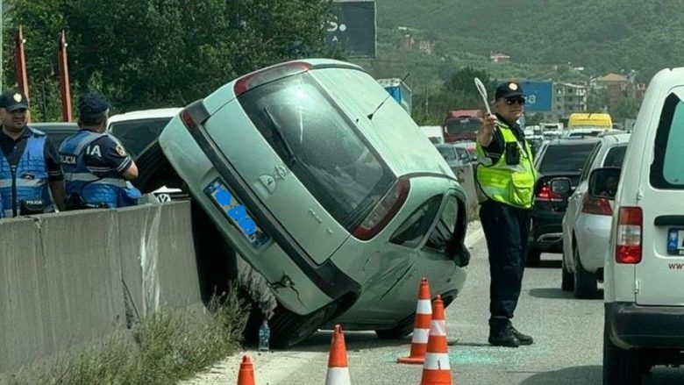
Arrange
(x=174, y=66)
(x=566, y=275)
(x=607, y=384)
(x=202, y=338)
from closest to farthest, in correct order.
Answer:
(x=607, y=384) → (x=202, y=338) → (x=566, y=275) → (x=174, y=66)

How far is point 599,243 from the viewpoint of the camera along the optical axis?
15867 millimetres

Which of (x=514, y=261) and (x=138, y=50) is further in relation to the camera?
(x=138, y=50)

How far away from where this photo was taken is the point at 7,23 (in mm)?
52781

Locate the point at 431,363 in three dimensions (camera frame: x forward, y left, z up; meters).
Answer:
(8.78, -0.49, -0.94)

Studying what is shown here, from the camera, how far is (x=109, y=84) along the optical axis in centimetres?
4975

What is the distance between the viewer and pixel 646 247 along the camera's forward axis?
27.4ft

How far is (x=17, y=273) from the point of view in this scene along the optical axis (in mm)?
8031

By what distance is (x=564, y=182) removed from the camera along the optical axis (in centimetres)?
1576

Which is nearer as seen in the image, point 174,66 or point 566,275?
point 566,275

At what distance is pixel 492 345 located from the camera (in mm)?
12320

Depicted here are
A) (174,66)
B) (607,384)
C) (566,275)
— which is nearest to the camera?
(607,384)

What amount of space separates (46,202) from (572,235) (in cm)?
725

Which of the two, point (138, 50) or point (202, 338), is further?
point (138, 50)

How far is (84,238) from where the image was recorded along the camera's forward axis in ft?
30.2

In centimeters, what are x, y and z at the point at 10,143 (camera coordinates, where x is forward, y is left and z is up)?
(1113, 231, 34)

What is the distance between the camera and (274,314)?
39.1 feet

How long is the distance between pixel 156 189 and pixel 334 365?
622cm

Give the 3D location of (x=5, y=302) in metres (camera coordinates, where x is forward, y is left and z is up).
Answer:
(7.81, 1.64, -0.54)

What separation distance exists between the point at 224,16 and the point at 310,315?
38367 mm

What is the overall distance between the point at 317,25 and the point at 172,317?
4119 cm

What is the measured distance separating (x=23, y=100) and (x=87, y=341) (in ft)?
8.57

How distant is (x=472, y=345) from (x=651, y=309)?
4.20 metres
